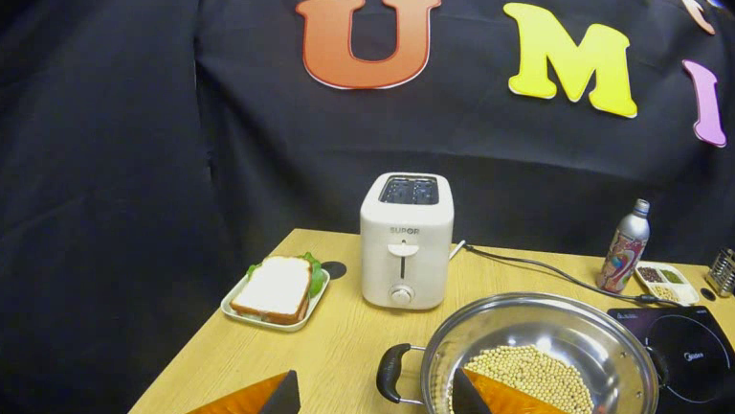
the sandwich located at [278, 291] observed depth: 39 centimetres
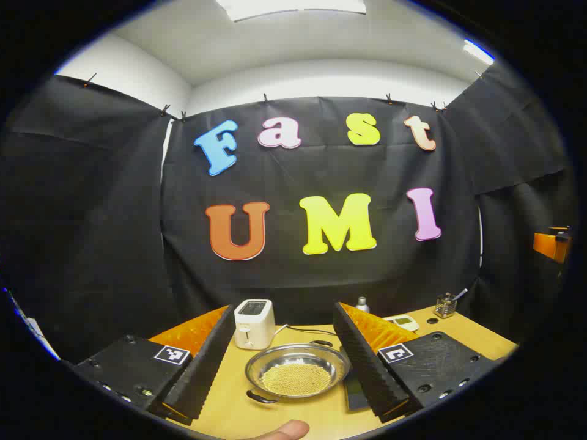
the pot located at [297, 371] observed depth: 40 centimetres
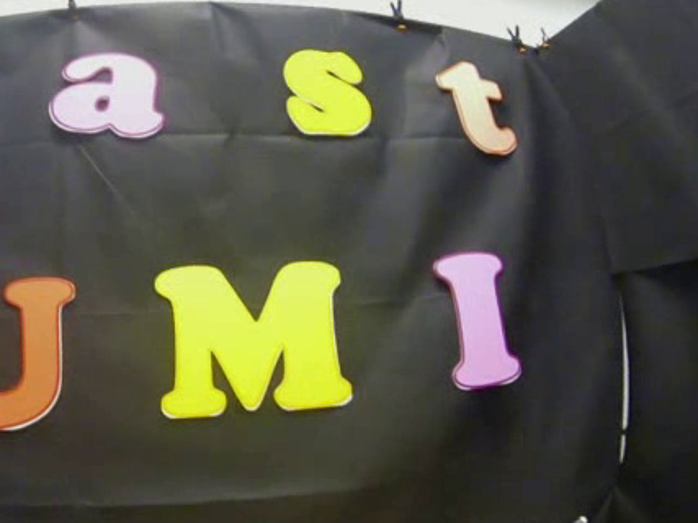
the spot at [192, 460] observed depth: 82 centimetres
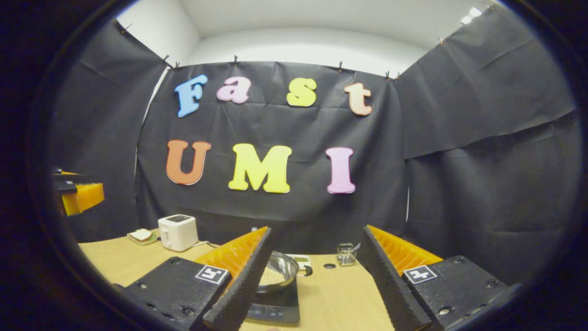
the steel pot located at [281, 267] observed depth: 52 centimetres
